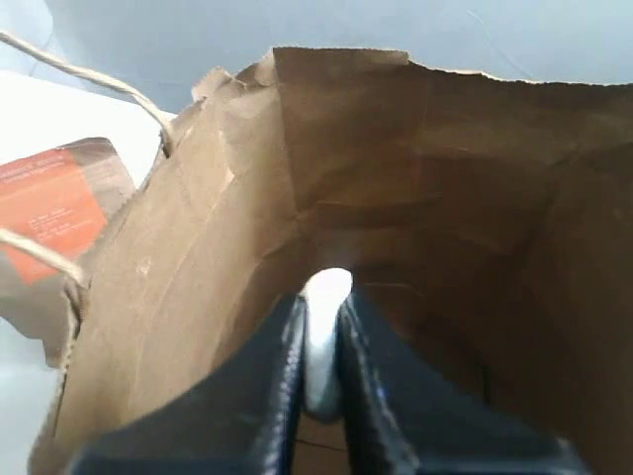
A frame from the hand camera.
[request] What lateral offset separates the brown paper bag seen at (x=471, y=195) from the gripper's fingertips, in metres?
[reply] right by 0.08
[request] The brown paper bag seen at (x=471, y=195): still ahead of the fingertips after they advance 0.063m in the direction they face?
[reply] yes
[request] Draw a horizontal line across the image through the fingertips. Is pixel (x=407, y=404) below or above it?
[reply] below
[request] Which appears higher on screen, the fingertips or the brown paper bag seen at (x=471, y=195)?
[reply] the brown paper bag seen at (x=471, y=195)
